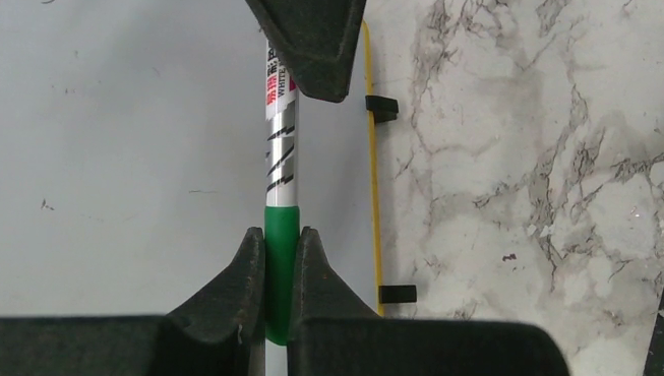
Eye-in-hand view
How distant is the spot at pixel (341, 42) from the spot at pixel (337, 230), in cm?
Approx. 22.4 centimetres
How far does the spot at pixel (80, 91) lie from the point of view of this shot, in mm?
Approx. 258 millimetres
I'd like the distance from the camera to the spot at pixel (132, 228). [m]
Approx. 0.254 metres
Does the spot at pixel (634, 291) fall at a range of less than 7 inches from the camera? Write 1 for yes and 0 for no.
0
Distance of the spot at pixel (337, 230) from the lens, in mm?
Approx. 331 millimetres
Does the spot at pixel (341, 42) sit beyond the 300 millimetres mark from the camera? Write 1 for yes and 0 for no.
0
